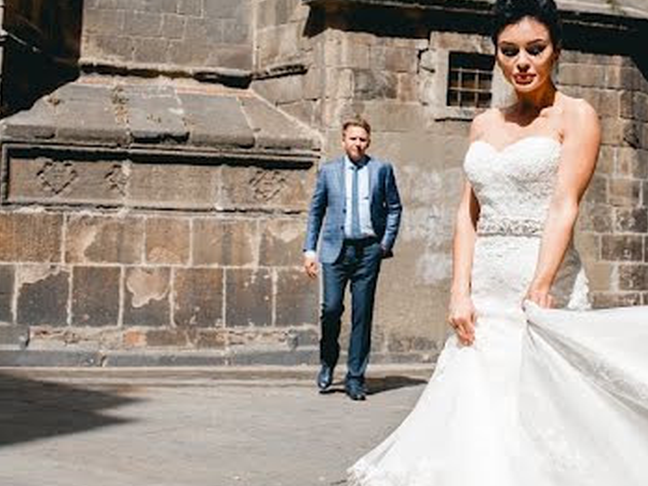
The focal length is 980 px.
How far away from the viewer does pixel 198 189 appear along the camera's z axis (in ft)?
31.5

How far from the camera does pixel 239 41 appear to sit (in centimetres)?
1111

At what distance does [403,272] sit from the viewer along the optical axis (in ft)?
31.9

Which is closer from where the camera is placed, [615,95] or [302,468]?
[302,468]

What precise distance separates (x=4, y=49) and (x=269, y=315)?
349 cm

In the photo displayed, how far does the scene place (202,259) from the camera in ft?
31.3

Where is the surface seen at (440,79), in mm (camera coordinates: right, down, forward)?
(1203, -1693, 9977)

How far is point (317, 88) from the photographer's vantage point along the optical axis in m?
9.96

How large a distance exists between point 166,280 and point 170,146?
1.27 m

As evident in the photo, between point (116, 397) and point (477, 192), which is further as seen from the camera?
point (116, 397)

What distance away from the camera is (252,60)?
11111mm

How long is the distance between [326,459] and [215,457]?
0.57 m

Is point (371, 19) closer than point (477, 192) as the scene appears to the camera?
No

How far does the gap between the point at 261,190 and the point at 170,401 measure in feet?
9.95

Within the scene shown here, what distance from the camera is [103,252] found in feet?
30.6

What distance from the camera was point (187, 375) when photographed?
8.61 meters

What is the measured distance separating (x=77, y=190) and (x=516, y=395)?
7.53 m

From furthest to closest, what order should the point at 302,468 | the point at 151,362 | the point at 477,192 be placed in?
the point at 151,362
the point at 302,468
the point at 477,192

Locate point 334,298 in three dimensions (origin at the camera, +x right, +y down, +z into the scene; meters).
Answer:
(0.09, 0.40, 7.48)

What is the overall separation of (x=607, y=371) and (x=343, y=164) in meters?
5.18

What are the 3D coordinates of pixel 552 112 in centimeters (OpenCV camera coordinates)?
(64, -36, 269)

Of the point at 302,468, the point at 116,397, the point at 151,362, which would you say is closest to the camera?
the point at 302,468

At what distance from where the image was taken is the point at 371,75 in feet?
32.1
